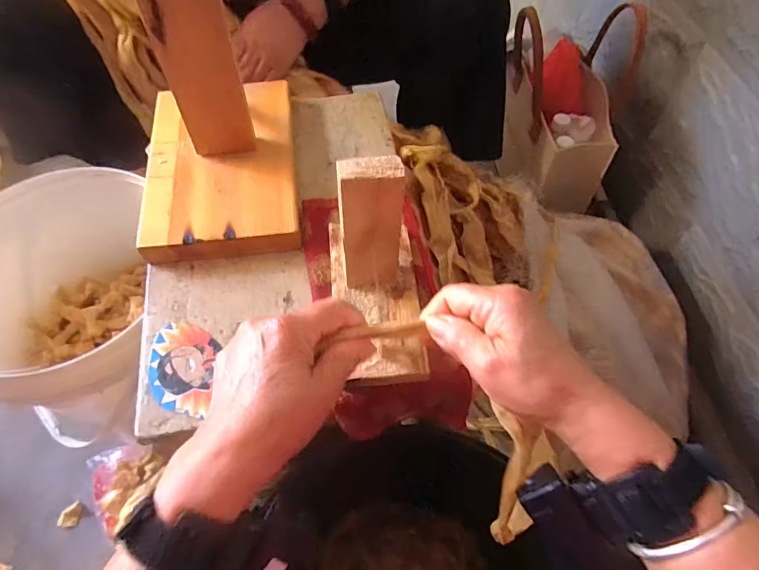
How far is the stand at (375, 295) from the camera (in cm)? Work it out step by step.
Edge pixels: (358, 157), (387, 383)
Real size ~ 16.7 cm
Size in the image = sqrt((387 - 358)**2 + (383 - 157)**2) = 228 px
Focal length ~ 480 px
Depth = focal length * real size / size in the image = 480 * 16.7 / 228 = 35.2 cm
